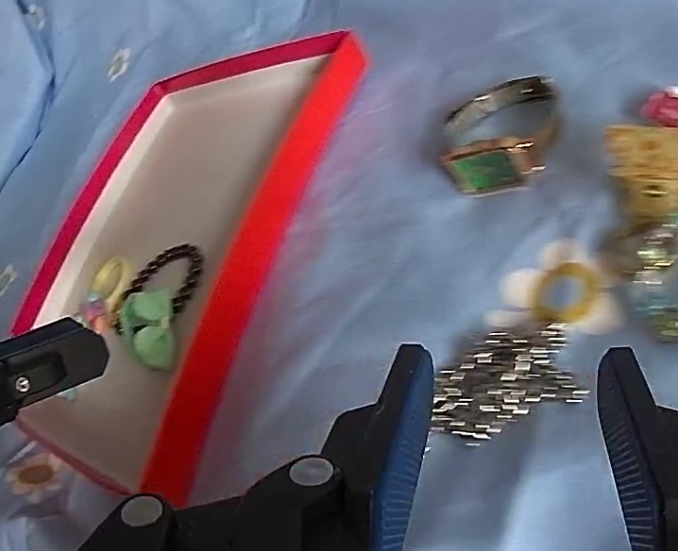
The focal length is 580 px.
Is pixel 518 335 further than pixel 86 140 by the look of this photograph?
No

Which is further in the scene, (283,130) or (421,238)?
(283,130)

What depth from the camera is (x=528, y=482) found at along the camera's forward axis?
0.153 metres

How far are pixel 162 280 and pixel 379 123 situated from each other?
0.523 ft

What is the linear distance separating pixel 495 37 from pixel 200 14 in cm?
42.4

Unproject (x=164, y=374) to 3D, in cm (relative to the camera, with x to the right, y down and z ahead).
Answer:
(-9.4, 5.2, 29.5)

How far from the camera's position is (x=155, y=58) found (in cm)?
63.5

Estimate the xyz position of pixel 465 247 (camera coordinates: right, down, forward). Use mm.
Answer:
(50, -11, 228)

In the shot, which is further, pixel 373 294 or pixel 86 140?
pixel 86 140

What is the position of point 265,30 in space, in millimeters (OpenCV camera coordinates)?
(-80, -228, 522)

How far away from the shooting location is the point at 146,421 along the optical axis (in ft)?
0.931

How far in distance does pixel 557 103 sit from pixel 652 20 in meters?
0.065

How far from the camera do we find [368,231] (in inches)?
10.44

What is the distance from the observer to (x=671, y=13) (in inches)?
8.47

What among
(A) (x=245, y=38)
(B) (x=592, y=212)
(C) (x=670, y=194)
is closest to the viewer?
(C) (x=670, y=194)

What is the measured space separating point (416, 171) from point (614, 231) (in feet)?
0.352

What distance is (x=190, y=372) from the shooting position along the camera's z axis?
24.8cm

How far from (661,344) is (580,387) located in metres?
0.029

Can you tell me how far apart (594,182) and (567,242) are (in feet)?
0.097

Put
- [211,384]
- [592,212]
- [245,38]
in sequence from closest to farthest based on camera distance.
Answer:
[592,212]
[211,384]
[245,38]

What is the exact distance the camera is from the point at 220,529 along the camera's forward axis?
0.270 feet

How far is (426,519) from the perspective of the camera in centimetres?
16.3

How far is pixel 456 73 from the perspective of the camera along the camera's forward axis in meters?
0.299
